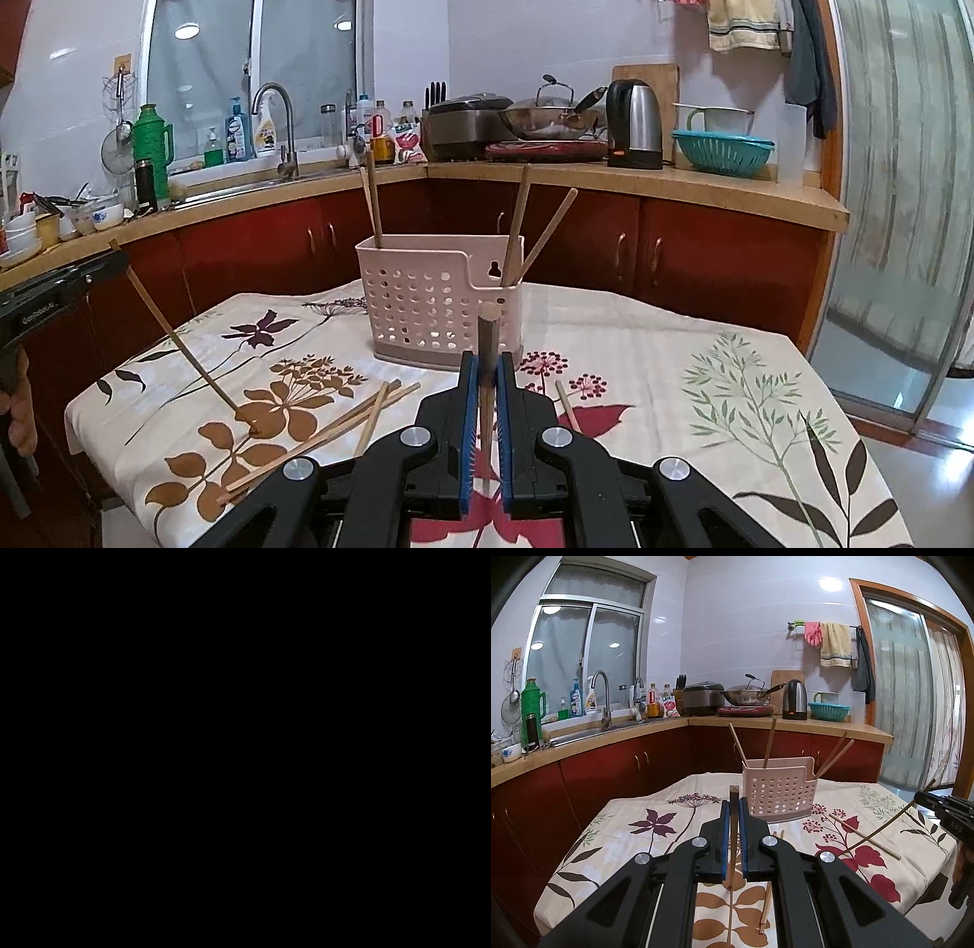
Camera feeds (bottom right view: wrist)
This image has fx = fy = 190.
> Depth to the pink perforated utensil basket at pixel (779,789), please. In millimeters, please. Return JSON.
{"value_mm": 410}
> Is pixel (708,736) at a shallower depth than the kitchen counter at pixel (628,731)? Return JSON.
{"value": false}
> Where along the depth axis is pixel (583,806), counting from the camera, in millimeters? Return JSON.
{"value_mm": 549}
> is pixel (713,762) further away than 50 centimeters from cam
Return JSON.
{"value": true}
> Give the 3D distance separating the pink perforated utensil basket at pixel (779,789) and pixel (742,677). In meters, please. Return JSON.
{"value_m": 1.28}
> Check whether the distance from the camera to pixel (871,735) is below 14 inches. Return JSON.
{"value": false}
